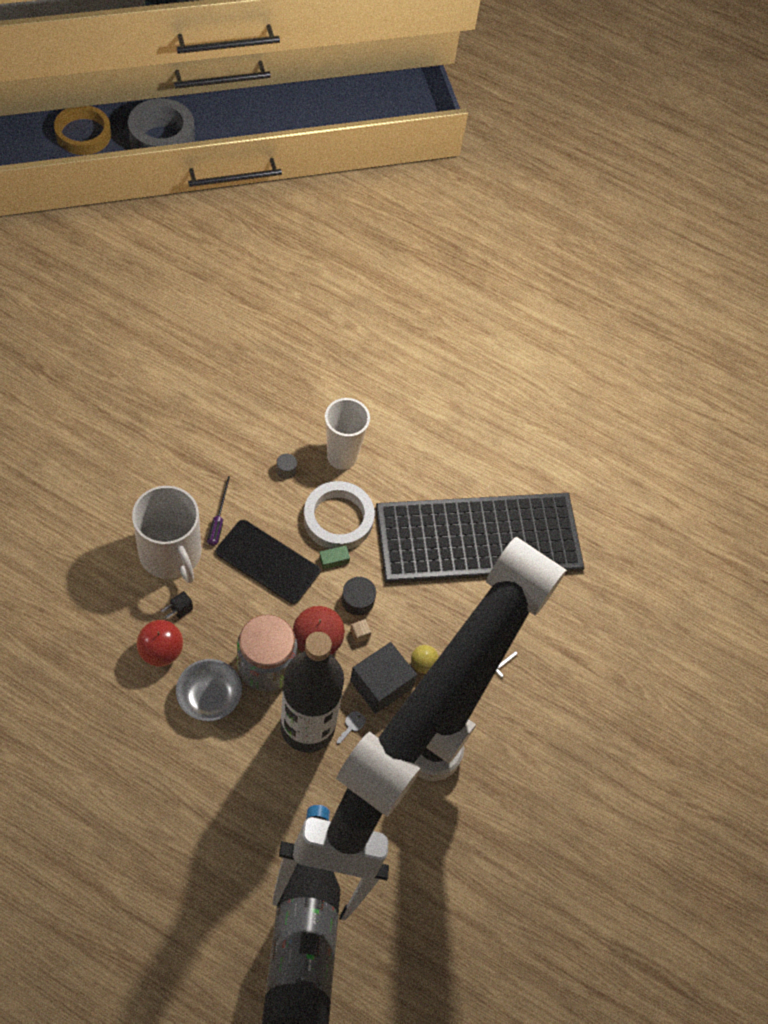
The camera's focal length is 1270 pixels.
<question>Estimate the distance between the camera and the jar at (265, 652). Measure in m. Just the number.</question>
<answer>1.69</answer>
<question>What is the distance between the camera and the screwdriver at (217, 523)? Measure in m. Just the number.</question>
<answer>1.87</answer>
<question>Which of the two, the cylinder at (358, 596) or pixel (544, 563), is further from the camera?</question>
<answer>cylinder at (358, 596)</answer>
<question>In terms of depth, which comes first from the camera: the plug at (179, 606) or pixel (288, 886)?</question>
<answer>pixel (288, 886)</answer>
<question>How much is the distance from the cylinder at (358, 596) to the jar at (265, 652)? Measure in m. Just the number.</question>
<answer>0.19</answer>
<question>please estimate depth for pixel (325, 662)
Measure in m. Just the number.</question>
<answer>1.51</answer>
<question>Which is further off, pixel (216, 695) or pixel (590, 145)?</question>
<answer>pixel (590, 145)</answer>
